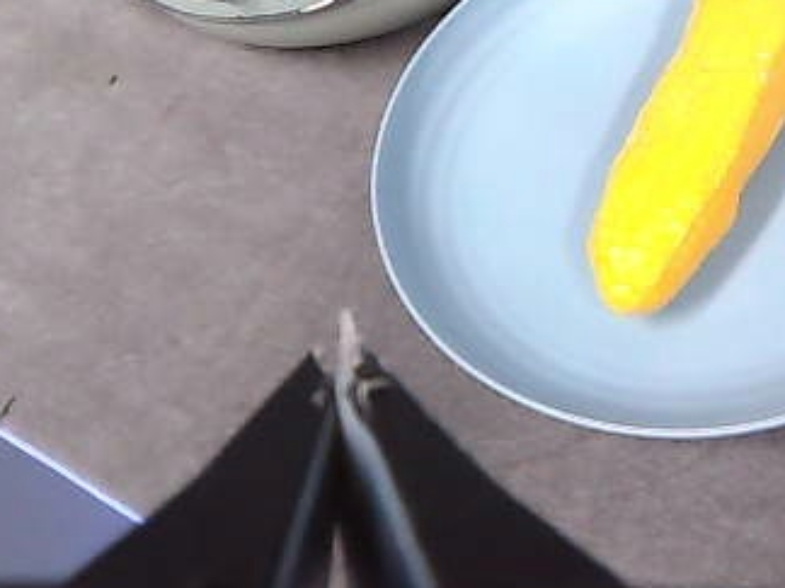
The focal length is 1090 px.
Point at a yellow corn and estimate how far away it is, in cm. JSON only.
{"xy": [766, 10], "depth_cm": 33.9}
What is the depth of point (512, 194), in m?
0.377
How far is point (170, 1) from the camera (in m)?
0.421
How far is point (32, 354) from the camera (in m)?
0.426
